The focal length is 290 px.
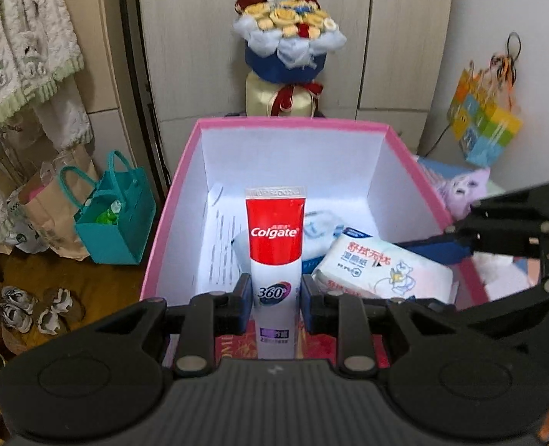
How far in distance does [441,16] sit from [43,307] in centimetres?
190.4

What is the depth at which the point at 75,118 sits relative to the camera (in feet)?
2.673

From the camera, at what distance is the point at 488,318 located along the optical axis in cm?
8.3

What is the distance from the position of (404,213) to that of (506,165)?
2.365ft

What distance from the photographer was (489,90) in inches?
22.89

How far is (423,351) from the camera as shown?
0.196 feet

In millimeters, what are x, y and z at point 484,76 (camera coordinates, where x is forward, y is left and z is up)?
(615, -646, 440)

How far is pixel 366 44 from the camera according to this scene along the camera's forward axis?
79.2 cm

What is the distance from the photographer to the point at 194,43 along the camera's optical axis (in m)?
0.712

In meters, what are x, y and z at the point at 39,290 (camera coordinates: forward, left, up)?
(0.929, 1.039, -0.310)

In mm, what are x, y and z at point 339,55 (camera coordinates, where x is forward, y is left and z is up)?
(814, -217, 552)

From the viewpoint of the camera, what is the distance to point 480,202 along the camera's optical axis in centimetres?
14.9

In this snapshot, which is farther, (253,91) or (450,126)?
(450,126)

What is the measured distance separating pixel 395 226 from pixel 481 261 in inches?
4.12

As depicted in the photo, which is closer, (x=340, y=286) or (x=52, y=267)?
(x=340, y=286)

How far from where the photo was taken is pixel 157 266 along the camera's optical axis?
6.39 inches

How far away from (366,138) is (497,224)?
195 mm

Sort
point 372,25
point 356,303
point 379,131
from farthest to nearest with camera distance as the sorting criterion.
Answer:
point 372,25 → point 379,131 → point 356,303

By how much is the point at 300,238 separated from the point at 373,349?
88 millimetres

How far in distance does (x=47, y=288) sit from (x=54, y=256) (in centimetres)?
21.2

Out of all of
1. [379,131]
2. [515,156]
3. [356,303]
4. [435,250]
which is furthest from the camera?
[515,156]

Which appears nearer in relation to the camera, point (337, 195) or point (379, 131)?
point (379, 131)

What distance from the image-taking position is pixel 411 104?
0.984 metres
